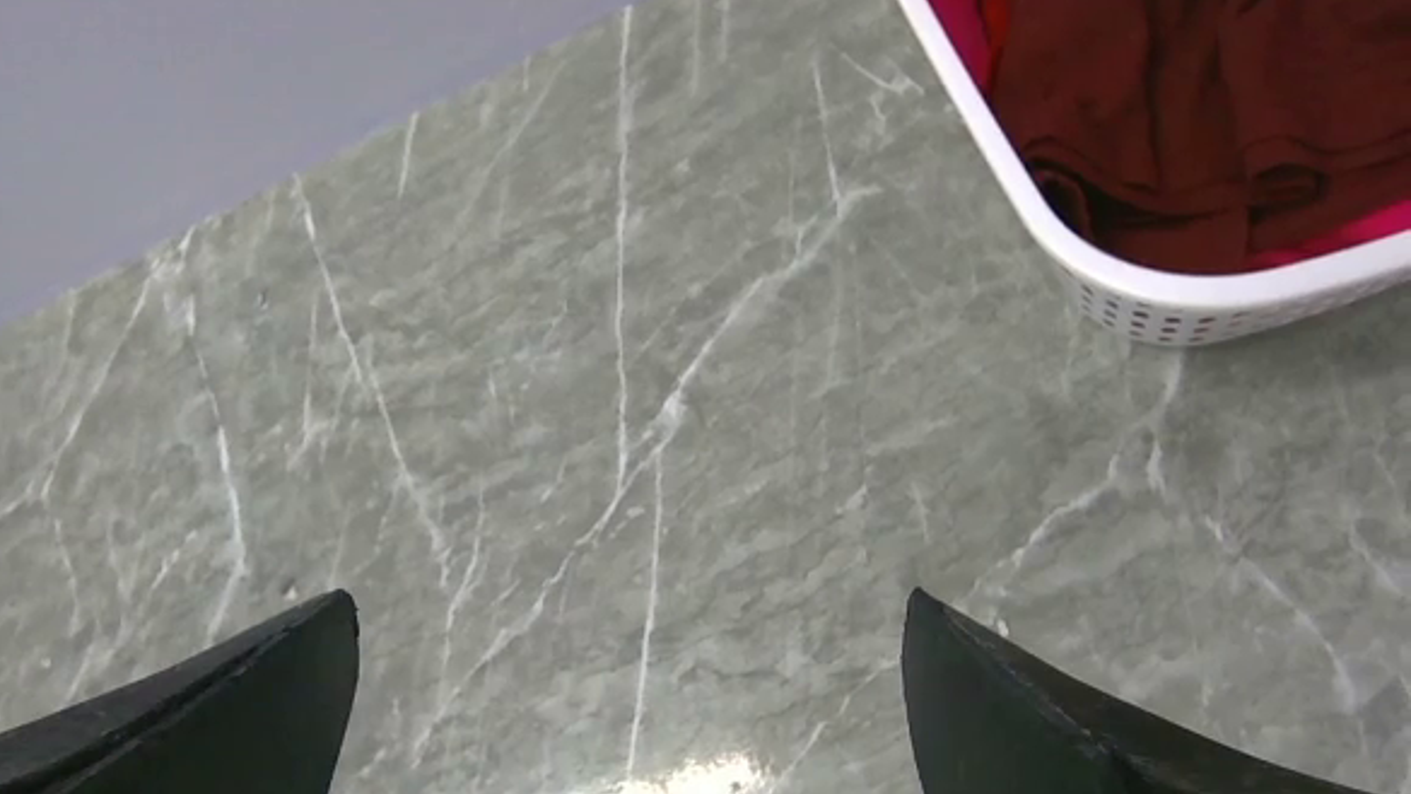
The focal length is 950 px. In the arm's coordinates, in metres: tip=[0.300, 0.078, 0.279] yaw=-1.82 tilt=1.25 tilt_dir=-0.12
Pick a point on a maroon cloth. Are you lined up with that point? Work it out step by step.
Maroon cloth: at (1204, 85)
Where the gripper would land if it went straight down: (885, 761)
Gap right in the picture ≈ 0.151 m
Gap up in the picture ≈ 0.247 m
Picture right, in the arm's axes = (cos(yaw), sin(yaw)) = (cos(-1.82), sin(-1.82)) = (-0.247, -0.969)
Picture up, in the arm's axes = (-sin(yaw), cos(yaw)) = (0.969, -0.247)
Move = gap right × picture right + gap up × picture up = 0.151 × (-0.247, -0.969) + 0.247 × (0.969, -0.247) = (0.202, -0.207) m
Goal = tip + move = (0.300, 0.078) + (0.202, -0.207) = (0.502, -0.129) m
Length of the move = √(0.202² + (-0.207)²) = 0.289 m
Lined up (within 0.02 m)? 0.289 ≥ 0.02, so no
